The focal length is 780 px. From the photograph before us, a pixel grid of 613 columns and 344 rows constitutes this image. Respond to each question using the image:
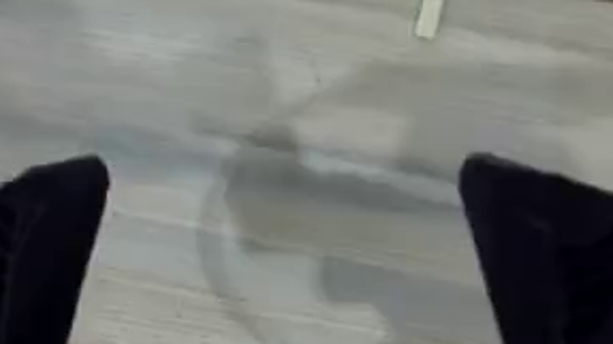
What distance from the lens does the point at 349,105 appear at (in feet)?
1.492

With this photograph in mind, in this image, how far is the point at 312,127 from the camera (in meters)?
0.456

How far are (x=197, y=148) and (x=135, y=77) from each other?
0.055 meters

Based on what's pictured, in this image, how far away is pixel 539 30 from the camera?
45.1 centimetres

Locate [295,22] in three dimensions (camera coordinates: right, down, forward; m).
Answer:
(-0.006, -0.087, 0.449)

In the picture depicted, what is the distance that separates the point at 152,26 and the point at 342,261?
0.177m

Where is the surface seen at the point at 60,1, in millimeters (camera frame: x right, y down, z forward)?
(-143, -100, 446)

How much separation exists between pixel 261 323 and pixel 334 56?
163 millimetres

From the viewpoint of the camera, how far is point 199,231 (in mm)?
462

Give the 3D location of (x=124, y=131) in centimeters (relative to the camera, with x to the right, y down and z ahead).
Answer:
(-10.7, -2.4, 45.5)

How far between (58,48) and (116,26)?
0.119 ft

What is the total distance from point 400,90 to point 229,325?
17.2cm

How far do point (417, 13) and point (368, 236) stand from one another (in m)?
0.132

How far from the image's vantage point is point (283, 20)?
0.449 meters

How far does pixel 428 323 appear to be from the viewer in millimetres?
469

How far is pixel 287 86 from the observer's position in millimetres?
453

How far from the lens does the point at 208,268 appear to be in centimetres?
46.4

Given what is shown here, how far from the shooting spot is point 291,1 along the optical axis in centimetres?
44.8
